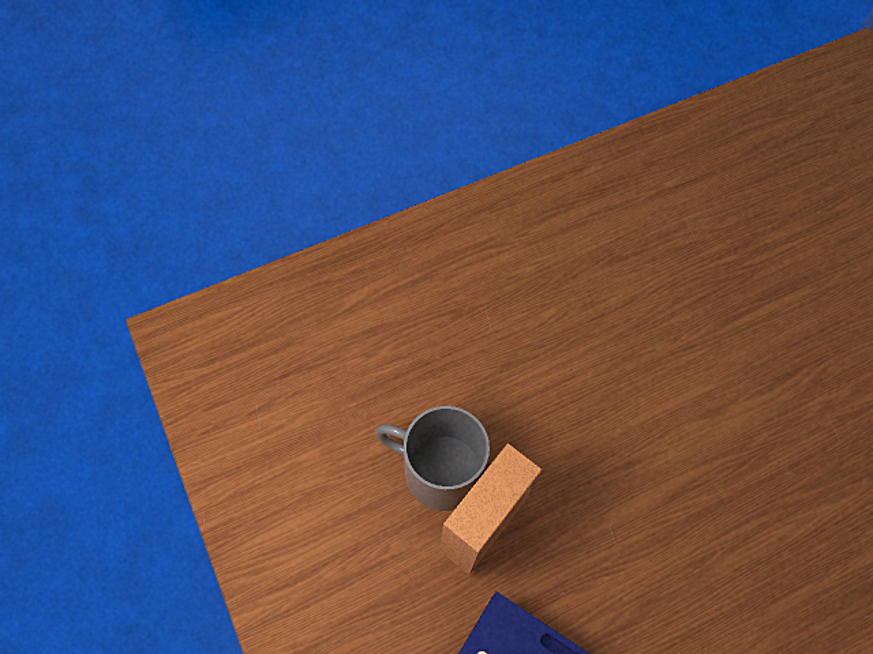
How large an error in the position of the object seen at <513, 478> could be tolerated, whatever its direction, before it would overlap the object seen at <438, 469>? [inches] 0.3
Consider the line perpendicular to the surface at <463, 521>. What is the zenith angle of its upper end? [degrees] 0
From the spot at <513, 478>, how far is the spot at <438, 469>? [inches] 6.6
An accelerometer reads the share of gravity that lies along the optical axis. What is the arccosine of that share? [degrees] 25
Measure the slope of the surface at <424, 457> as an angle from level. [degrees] 0
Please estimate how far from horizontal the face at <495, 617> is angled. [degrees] 0
